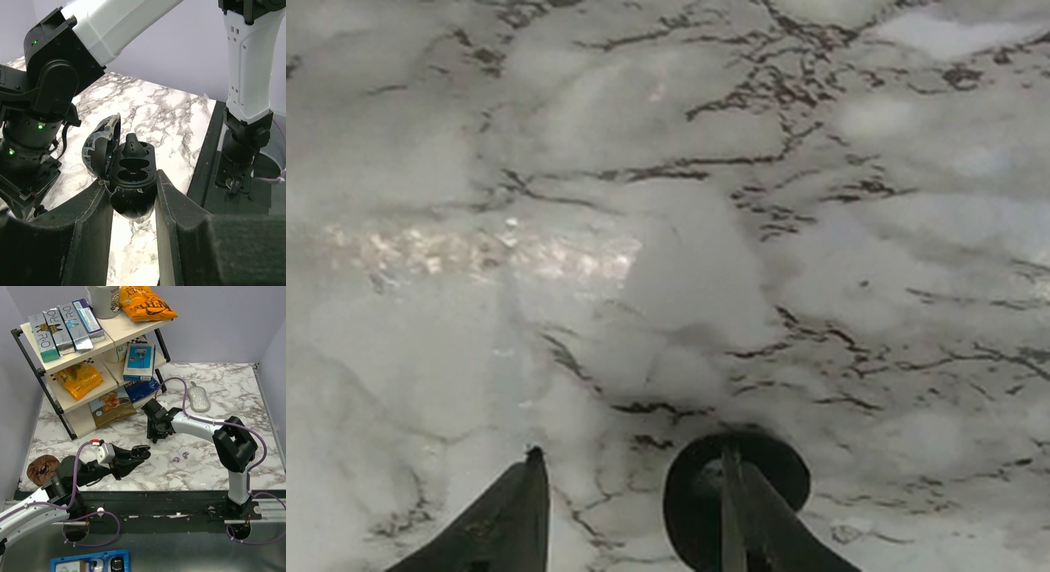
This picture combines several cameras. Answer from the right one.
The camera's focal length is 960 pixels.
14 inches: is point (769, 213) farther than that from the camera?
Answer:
no
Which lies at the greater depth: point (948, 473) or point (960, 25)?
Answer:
point (948, 473)
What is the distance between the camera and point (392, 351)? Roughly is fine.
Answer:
7 inches
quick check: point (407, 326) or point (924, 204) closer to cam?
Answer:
point (924, 204)
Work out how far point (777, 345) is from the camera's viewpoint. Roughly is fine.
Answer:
6 inches
